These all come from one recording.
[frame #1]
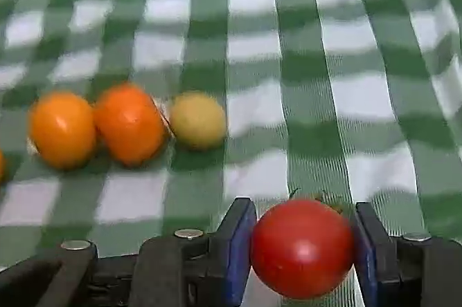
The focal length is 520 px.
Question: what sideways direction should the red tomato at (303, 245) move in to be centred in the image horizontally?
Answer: left

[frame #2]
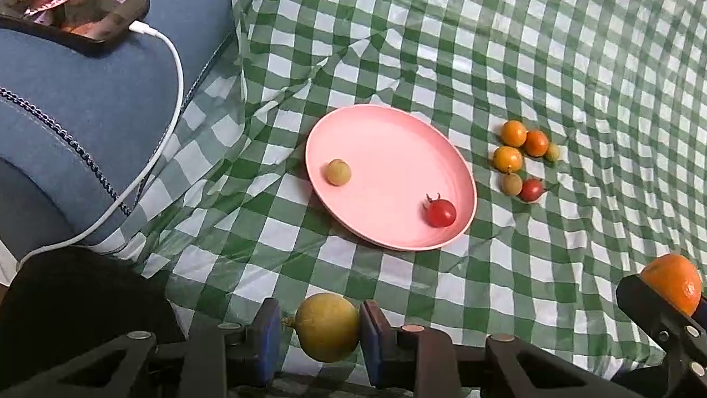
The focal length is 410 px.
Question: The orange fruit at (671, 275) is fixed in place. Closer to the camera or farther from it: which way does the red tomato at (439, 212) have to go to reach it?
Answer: closer

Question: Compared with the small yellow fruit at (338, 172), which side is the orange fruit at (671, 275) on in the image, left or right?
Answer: right

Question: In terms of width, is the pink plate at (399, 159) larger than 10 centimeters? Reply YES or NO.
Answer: YES.

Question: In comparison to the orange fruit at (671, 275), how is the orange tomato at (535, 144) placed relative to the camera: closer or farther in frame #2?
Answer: farther

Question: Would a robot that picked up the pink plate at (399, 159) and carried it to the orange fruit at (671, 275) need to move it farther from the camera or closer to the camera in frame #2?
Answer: closer

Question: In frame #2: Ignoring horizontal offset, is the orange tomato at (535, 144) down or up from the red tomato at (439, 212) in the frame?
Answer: up

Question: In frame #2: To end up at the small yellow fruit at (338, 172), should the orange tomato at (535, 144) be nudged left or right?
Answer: left

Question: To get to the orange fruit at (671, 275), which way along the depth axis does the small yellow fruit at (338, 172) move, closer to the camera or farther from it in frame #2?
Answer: closer

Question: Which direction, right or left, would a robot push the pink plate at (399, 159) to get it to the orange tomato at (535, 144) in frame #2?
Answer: right

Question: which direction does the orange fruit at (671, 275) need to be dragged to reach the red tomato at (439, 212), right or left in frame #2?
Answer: left

